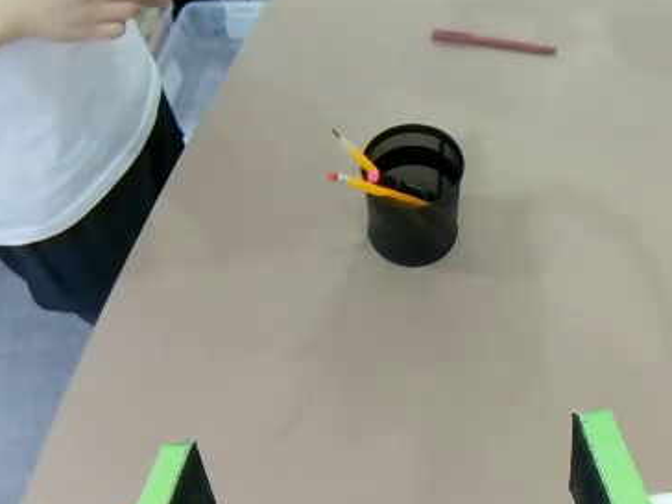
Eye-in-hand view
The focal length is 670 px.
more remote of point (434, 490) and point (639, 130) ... point (639, 130)
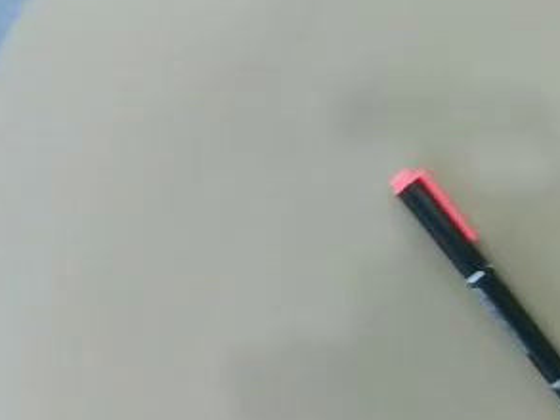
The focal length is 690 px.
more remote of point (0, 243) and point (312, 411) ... point (0, 243)
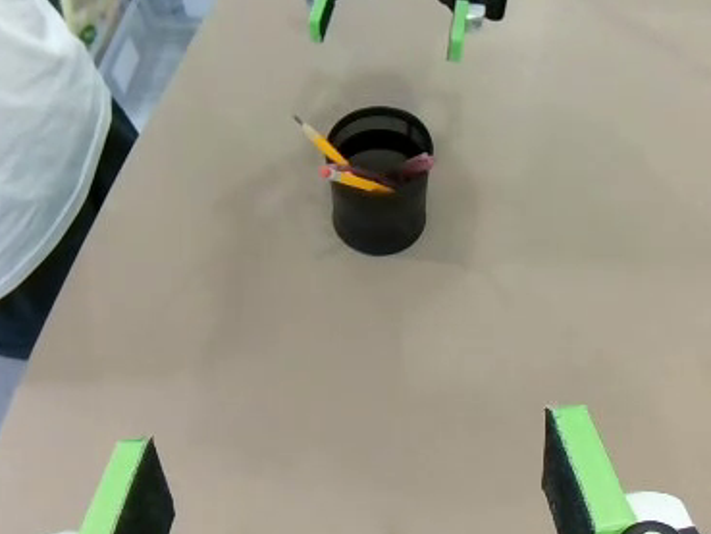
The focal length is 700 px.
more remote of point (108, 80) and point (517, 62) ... point (108, 80)
